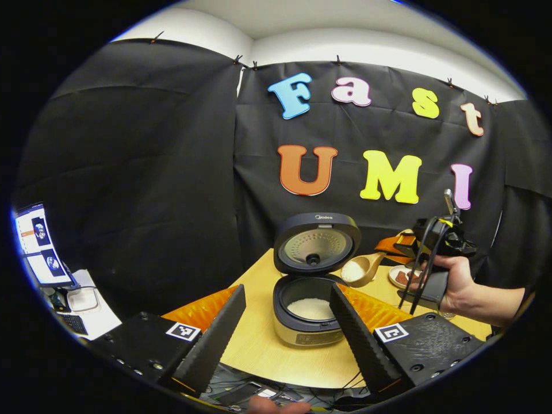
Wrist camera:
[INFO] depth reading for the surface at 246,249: 44.5 in
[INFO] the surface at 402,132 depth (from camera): 27.9 in
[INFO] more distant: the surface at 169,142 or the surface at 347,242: The surface at 169,142
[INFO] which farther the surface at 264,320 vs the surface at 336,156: The surface at 336,156
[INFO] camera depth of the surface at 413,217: 29.9 in
